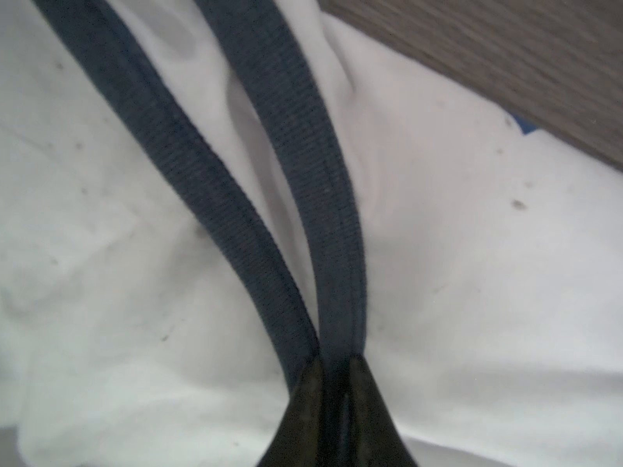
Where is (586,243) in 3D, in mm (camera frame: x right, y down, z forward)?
(93, 3, 82)

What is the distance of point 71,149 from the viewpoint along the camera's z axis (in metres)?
0.079

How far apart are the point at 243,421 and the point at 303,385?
43 millimetres

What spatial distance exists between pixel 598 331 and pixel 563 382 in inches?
0.80

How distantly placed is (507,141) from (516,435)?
100mm

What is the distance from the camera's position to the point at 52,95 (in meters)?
0.077

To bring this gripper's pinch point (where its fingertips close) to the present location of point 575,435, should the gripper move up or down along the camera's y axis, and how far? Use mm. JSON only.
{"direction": "down", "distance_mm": 20}

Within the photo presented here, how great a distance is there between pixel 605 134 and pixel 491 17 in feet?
0.180

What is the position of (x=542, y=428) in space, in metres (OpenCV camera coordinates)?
(0.084, 0.066, 0.090)

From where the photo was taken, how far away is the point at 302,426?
0.065 meters

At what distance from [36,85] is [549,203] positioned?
0.521ft

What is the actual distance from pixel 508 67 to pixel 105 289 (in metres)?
0.149

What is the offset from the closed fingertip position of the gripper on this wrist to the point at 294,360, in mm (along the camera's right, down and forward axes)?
(-12, -6, 1)

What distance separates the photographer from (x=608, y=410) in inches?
3.41

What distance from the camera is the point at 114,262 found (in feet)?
0.287

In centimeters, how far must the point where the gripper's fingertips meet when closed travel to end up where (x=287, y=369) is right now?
1.5

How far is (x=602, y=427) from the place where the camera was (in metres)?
0.088

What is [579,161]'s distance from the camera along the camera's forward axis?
8.2cm

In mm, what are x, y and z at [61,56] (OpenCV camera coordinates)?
(-68, -45, 75)

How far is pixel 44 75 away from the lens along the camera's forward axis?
3.00 inches

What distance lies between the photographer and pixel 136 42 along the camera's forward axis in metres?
0.072

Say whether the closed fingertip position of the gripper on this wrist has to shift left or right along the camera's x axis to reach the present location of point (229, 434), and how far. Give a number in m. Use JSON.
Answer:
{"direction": "left", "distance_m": 0.037}
